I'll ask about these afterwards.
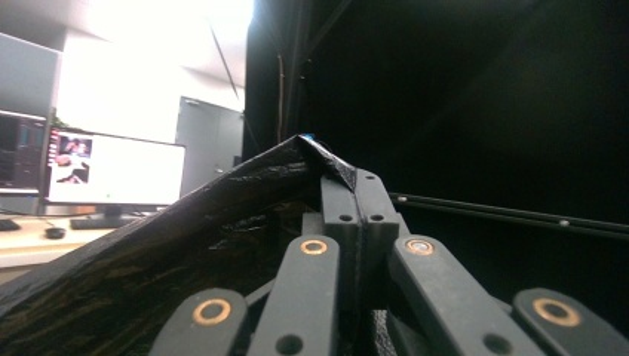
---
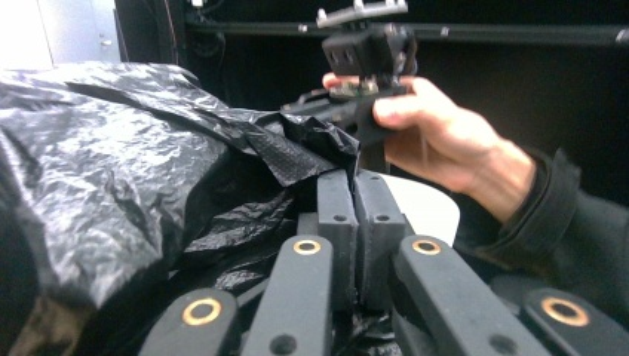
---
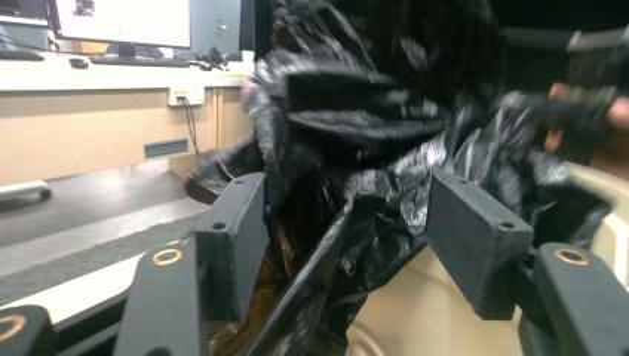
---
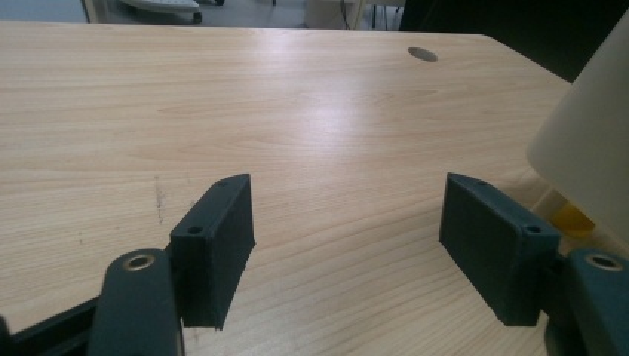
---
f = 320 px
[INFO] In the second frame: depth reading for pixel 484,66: 3.2 ft
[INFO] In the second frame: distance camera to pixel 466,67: 3.3 ft
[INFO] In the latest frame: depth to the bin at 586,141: 0.6 ft
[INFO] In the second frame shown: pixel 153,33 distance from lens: 4.3 ft
